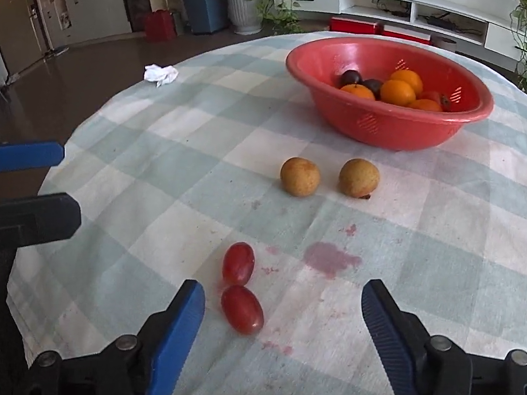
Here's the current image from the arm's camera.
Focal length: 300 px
To list the white tissue ahead of the round yellow-brown fruit near (300, 177) when naming things across the image from one edge to the other, which edge, right or left, do you begin at?
Left

With pixel columns counted from the left edge, is the centre column minus the white tissue's column positive or negative?
Positive

Which side of the photo, bottom or top, should a crop start from so that the round yellow-brown fruit near (300, 177) disappears before the white tissue?
Bottom

If the image is revealed gradually from the bottom up, which of the white tissue or the red fruit near (241, 308) appears first?
The red fruit

Suppose the wrist-camera picture is spun 180 degrees. Of the round yellow-brown fruit near (300, 177) or the red fruit near (241, 308), which ends up closer to the image's bottom?
The round yellow-brown fruit

